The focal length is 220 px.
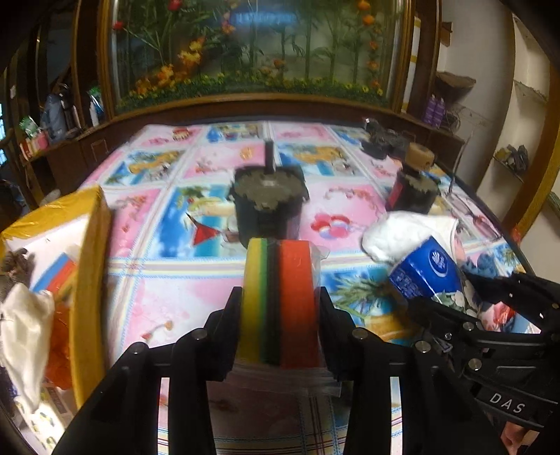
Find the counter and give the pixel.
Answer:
(182, 298)

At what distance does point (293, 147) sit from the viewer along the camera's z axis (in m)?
0.381

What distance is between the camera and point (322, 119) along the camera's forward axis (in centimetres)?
56.1

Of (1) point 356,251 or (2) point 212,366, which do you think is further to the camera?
(1) point 356,251

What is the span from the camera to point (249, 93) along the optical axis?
3.298 feet

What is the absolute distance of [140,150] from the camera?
35.4cm

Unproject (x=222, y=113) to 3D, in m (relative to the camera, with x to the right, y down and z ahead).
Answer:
(-0.317, -0.675, 1.024)

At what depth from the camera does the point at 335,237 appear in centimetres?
21.4

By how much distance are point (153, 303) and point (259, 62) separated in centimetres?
128.5

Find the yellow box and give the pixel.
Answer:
(88, 280)

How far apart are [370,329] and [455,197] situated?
336 millimetres

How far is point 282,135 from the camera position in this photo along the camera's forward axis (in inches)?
16.79

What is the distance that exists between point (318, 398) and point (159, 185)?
0.313m

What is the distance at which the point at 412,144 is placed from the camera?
0.199 metres

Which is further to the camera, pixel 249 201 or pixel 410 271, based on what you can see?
pixel 249 201

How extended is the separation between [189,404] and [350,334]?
2.53 inches

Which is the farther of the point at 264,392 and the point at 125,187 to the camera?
the point at 125,187

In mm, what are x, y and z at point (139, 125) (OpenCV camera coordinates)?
(-842, -660, 961)

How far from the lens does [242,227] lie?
0.181 metres
